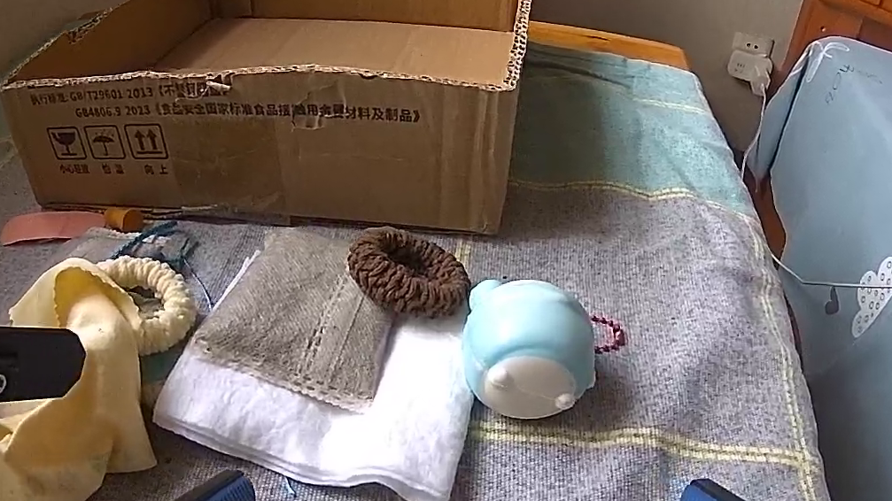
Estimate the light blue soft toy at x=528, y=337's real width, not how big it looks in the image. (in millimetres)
~44 mm
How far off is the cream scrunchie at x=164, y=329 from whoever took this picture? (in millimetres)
~216 mm
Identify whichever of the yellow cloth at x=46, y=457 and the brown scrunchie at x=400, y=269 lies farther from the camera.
the brown scrunchie
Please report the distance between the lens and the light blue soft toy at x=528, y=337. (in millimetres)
~210 mm
